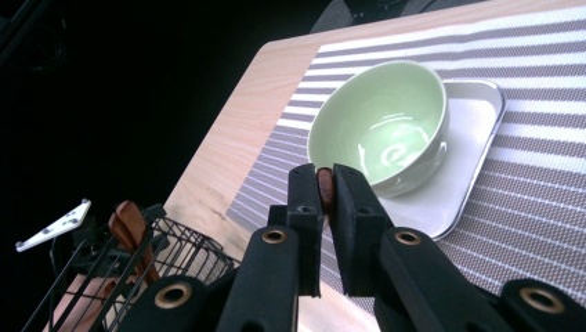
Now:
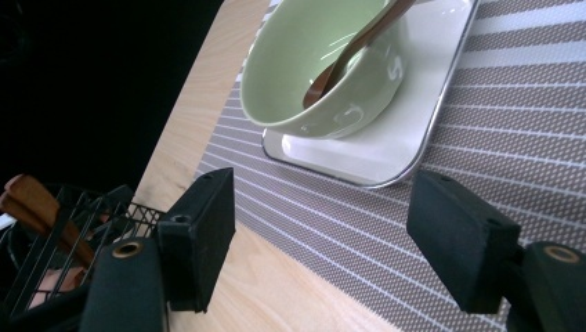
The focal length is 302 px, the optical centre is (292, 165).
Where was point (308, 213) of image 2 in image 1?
hidden
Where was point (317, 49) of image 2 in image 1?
[367, 120]
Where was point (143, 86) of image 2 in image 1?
[162, 104]
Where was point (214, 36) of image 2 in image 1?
[252, 77]
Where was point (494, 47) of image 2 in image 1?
[512, 147]
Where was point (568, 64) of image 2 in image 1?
[566, 172]
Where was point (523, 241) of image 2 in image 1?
hidden
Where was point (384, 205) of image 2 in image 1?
hidden
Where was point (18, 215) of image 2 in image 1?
[120, 234]
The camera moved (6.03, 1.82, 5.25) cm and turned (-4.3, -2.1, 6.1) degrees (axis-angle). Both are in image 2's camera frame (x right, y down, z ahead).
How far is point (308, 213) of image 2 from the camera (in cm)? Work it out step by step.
Match in image 1: hidden, so can't triangulate
Estimated depth ~ 22.8 cm
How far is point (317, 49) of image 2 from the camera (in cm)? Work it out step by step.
Match in image 1: (367, 120)
Lens distortion: small
Corrected for the turn = (367, 120) rotated by (4.3, 2.1, -6.1) degrees = (374, 87)
Parallax in x = 374 - 317 = 57 px
Pixels from centre = 374 - 292 = 82 px
Depth = (focal length * move right - pixels from centre * move ahead) / parallax = (302 * 6.03 - 82 * 5.25) / 57 = (1821.06 - 430.5) / 57 = 1390.56 / 57 = 24.4 cm
